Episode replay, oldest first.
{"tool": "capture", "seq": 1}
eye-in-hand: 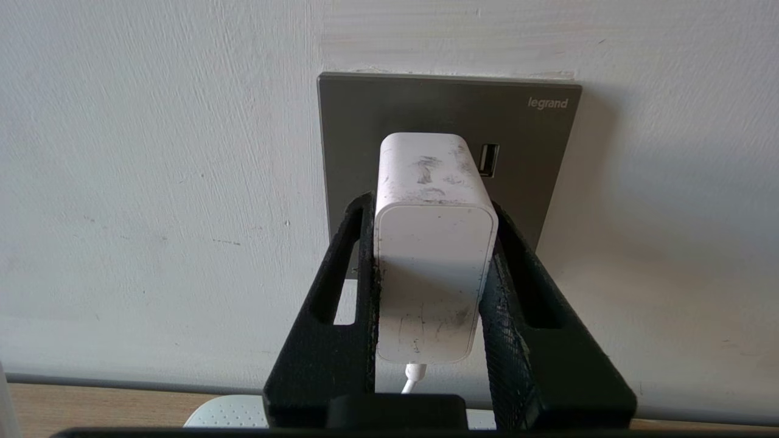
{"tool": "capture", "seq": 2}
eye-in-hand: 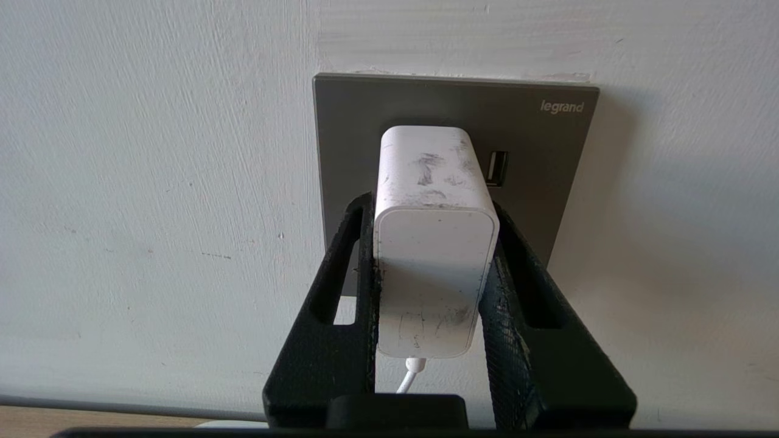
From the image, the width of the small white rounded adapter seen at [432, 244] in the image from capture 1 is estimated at 2.9 centimeters.
